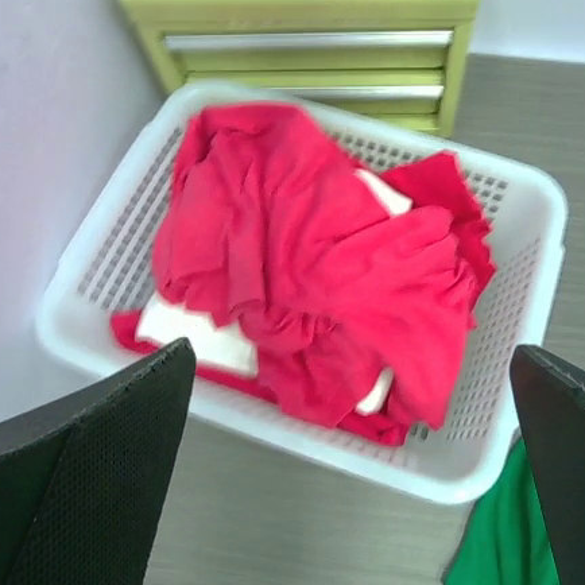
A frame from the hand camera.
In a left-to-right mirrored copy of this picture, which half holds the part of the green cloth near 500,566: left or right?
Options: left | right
left
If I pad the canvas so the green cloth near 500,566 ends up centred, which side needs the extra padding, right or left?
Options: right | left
right
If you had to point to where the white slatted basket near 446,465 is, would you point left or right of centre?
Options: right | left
right
